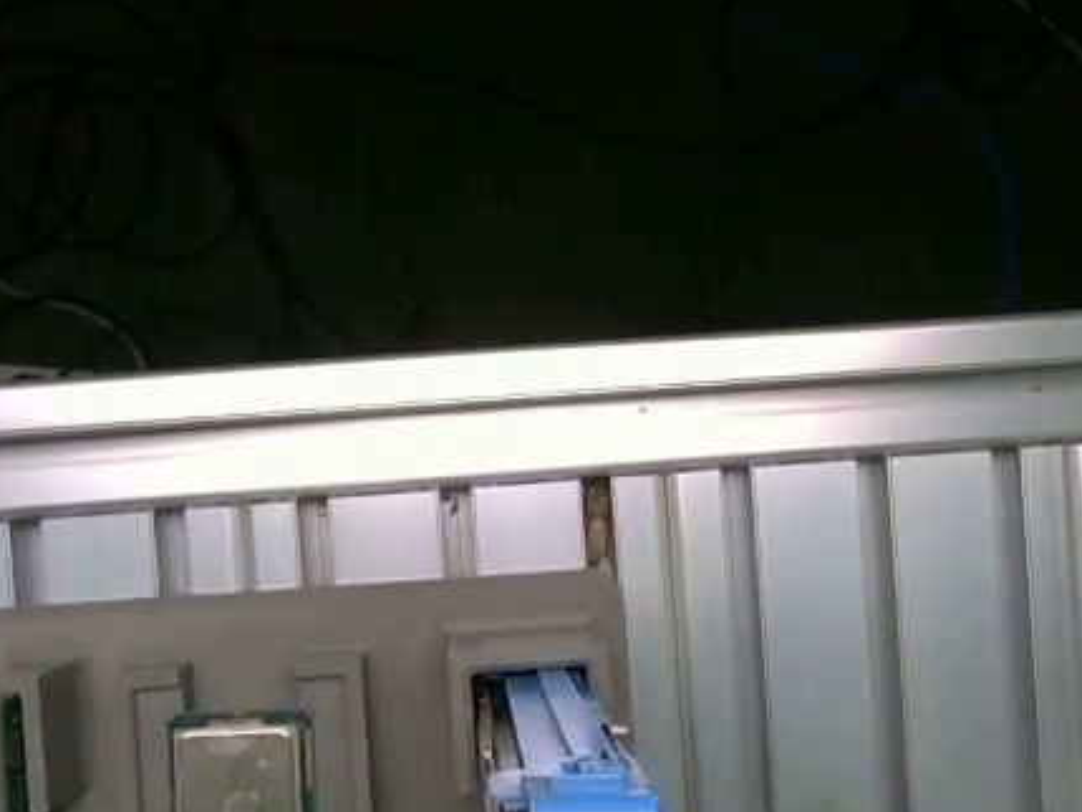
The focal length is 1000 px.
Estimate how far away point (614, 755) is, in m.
0.17
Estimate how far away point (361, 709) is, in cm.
25.9
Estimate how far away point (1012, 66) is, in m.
1.13
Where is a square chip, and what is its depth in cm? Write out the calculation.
Pixel: (243, 777)
Opposite edges: (174, 786), (308, 781)
Size in pixels = sqrt((308 - 174)**2 + (786 - 781)**2) = 134 px
Physical size ~ 3.4 cm
Distance = focal length * physical size / size in pixels = 1000 * 3.4 / 134 = 25.4 cm
